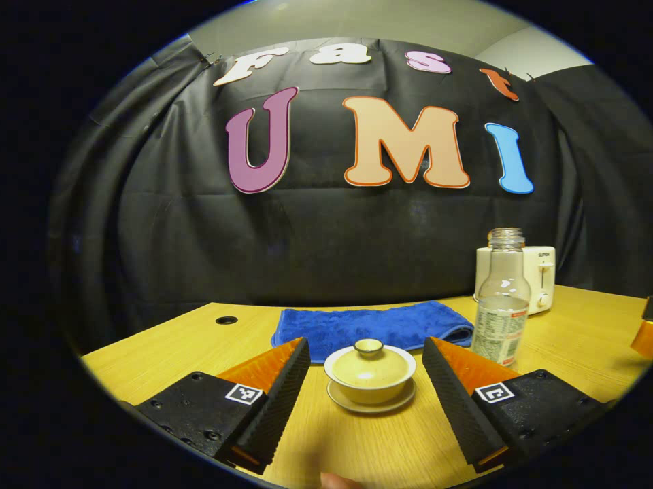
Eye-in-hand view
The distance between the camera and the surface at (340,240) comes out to fifty-three centimetres.
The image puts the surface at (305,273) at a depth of fifty-five centimetres.
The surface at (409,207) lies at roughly fifty-one centimetres from the camera.
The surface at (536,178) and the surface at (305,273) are eighty-five centimetres apart.
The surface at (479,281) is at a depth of forty-five centimetres.
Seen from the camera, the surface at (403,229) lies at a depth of fifty-one centimetres.
